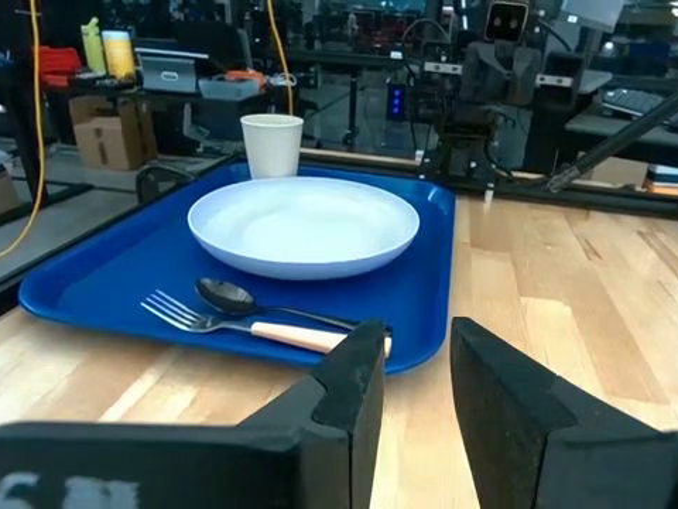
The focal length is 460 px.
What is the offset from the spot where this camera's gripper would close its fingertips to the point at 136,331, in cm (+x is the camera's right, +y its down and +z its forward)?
(-16.4, 3.6, 23.3)

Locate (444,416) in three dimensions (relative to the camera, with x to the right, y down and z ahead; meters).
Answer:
(0.071, 0.108, 0.300)

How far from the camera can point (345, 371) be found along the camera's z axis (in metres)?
0.076

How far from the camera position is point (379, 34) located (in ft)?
10.686

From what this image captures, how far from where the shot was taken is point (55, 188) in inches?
131.06

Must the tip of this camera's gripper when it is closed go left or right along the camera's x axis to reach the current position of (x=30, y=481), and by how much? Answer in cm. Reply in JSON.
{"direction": "left", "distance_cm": 4.4}

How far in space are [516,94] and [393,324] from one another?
29.0 centimetres

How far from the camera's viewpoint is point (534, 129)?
1103 mm

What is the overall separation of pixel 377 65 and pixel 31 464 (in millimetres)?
3635

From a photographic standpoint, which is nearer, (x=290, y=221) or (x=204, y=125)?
(x=290, y=221)

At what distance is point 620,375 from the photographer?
0.340 metres

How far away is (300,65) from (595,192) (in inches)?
124.69

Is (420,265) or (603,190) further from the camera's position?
(603,190)

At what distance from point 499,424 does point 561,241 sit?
565 millimetres

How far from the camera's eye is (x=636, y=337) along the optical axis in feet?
1.270

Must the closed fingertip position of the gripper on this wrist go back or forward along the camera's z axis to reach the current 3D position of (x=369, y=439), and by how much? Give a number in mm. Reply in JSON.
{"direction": "back", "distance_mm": 31}

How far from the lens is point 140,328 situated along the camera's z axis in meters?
0.343

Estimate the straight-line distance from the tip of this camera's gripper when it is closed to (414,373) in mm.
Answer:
244

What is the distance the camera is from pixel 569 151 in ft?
3.480

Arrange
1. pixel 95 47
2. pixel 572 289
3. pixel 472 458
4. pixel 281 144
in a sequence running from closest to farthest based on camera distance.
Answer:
1. pixel 472 458
2. pixel 572 289
3. pixel 281 144
4. pixel 95 47

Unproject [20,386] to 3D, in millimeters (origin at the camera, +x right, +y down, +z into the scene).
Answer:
(-211, 88, 318)

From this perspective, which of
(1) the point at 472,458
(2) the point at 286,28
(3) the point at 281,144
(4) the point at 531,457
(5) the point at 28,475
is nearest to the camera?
(5) the point at 28,475

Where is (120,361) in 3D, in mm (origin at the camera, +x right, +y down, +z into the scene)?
(-158, 78, 343)

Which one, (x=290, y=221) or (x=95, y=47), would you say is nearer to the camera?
(x=290, y=221)

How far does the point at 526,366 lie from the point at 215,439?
0.059 meters

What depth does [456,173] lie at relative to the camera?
71.6 centimetres

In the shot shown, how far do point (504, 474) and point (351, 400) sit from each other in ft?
0.092
